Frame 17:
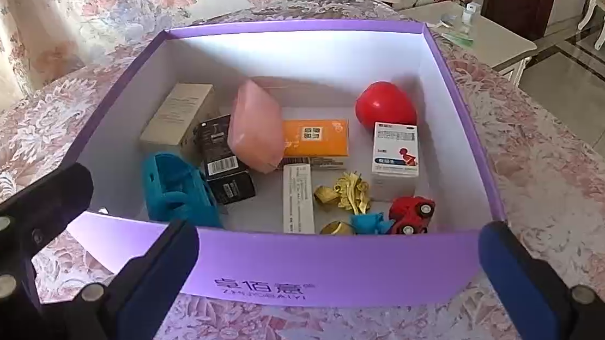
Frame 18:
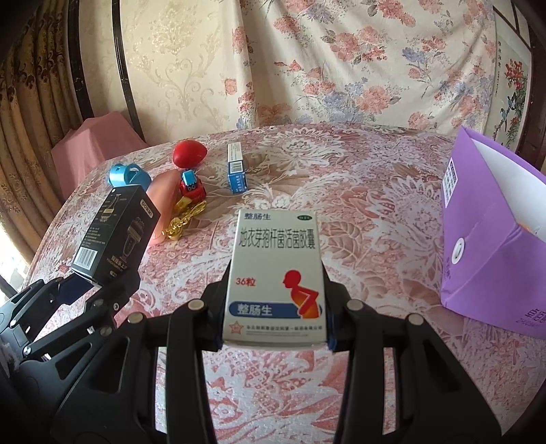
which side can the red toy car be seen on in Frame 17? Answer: Right.
